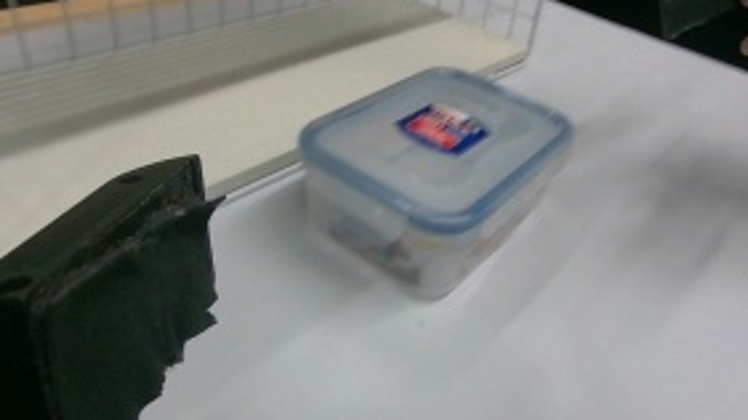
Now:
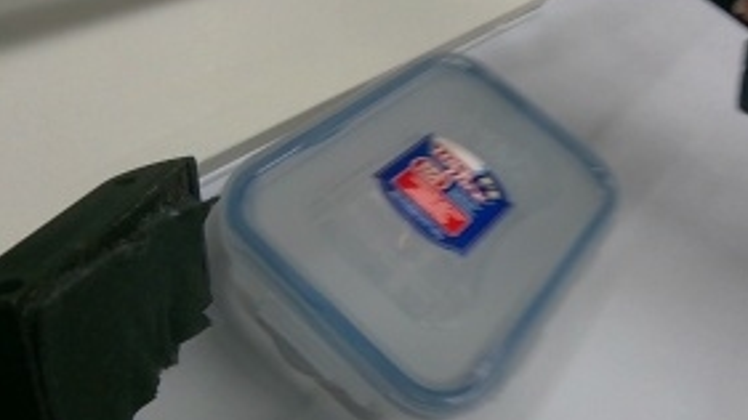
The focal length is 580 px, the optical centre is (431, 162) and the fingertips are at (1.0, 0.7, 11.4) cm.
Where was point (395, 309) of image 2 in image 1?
[416, 180]
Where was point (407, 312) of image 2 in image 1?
[424, 181]
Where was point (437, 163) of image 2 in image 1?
[436, 116]
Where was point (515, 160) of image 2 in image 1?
[492, 114]
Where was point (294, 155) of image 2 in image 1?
[342, 120]
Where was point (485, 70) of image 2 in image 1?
[467, 74]
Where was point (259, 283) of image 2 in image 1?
[328, 178]
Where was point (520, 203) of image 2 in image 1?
[496, 133]
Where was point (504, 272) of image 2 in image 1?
[487, 165]
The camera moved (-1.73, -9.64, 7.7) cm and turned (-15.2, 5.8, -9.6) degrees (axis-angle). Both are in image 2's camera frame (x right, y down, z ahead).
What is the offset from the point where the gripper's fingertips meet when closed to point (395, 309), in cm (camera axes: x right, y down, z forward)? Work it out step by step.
Match in image 1: (416, 180)
Lens distortion: small
Without the rotation = (416, 180) rotated by (15.2, -5.8, 9.6) degrees = (366, 16)
Disparity in y = 16 - 309 = -293 px
Pixels from centre = 16 - 162 = -146 px
Depth = (focal length · move down - pixels from centre · move ahead) / disparity = (580 · (-9.64) - (-146) · 7.7) / (-293) = (-5591.2 - (-1124.2)) / (-293) = -4467 / (-293) = 15.2 cm
Right of the camera = (x - centre x) · depth / focal length = (395 - 431) · 15.2 / 580 = -0.9 cm
Down from the camera = (y - centre y) · depth / focal length = (309 - 162) · 15.2 / 580 = 3.9 cm
From the fingertips = (right, down, depth) - fingertips = (-0.9, 3.9, 15.2) - (1.0, 0.7, 11.4) = (-1.9, 3.2, 3.8) cm
Would closing now pinch that exact spot? no
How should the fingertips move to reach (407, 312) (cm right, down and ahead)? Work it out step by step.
Match in image 1: (424, 181)
Lens distortion: small
Without the rotation = (424, 181) rotated by (15.2, -5.8, 9.6) degrees = (374, 18)
Disparity in y = 18 - 312 = -294 px
Pixels from centre = 18 - 162 = -144 px
Depth = (focal length · move down - pixels from centre · move ahead) / disparity = (580 · (-9.64) - (-144) · 7.7) / (-294) = (-5591.2 - (-1108.8)) / (-294) = -4482.4 / (-294) = 15.2 cm
Right of the camera = (x - centre x) · depth / focal length = (407 - 431) · 15.2 / 580 = -0.6 cm
Down from the camera = (y - centre y) · depth / focal length = (312 - 162) · 15.2 / 580 = 3.9 cm
From the fingertips = (right, down, depth) - fingertips = (-0.6, 3.9, 15.2) - (1.0, 0.7, 11.4) = (-1.6, 3.2, 3.8) cm
Would closing now pinch that exact spot? no
